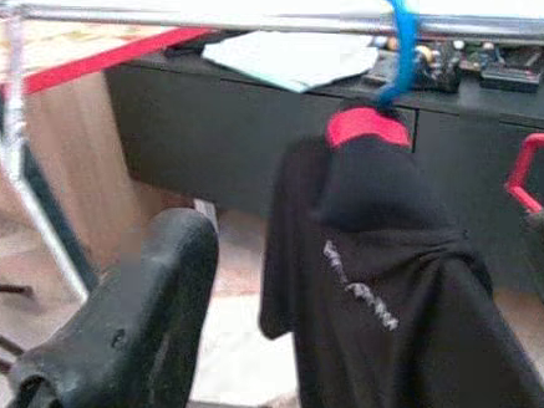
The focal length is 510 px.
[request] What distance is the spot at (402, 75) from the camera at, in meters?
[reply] 0.228 m
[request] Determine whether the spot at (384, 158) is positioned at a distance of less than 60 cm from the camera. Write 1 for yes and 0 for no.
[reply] 1
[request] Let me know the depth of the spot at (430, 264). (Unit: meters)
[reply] 0.260 m
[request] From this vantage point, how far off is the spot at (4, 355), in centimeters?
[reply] 117.6 cm
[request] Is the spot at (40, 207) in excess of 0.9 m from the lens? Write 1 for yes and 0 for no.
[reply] 0
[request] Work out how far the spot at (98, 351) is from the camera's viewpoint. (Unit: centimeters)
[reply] 6.3 cm
